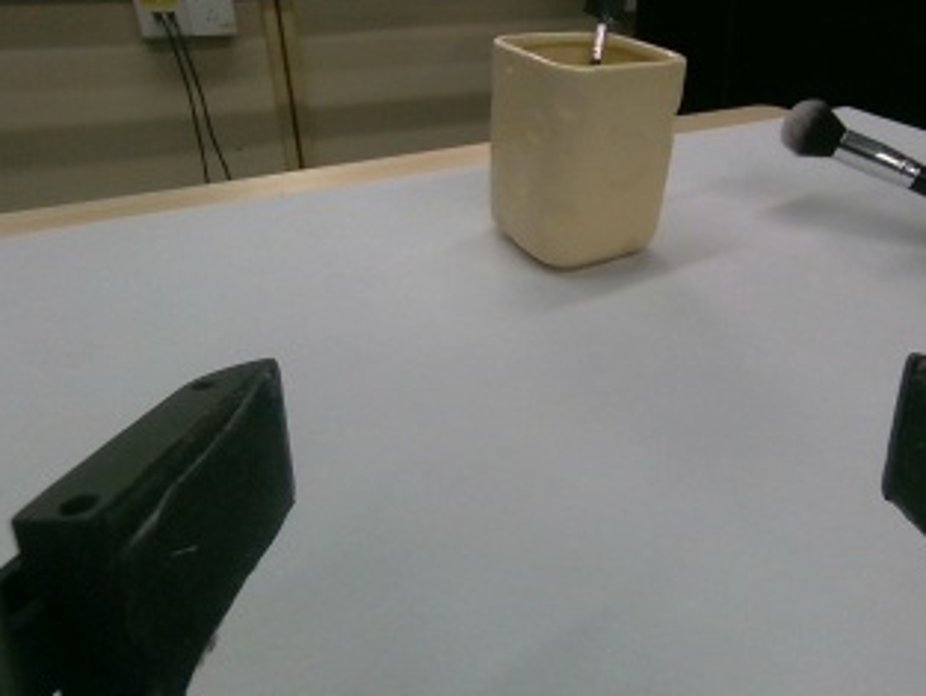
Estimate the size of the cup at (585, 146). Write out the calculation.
Real span ≈ 13.6 cm
Opposite edges: (582, 265), (589, 35)
Span in pixels = √((589 − 582)² + (265 − 35)²) = 230 px
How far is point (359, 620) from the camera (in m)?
0.182
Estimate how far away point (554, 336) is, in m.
0.306
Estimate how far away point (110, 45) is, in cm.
118.7
